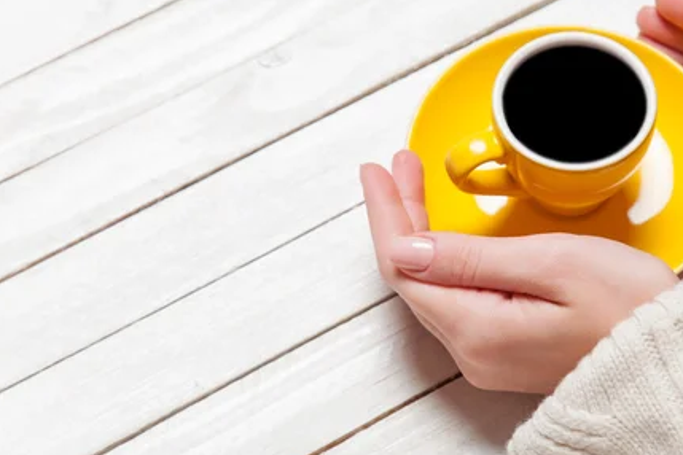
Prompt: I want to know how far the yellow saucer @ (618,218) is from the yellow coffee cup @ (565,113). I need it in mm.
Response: 64

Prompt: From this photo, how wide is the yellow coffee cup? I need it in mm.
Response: 63

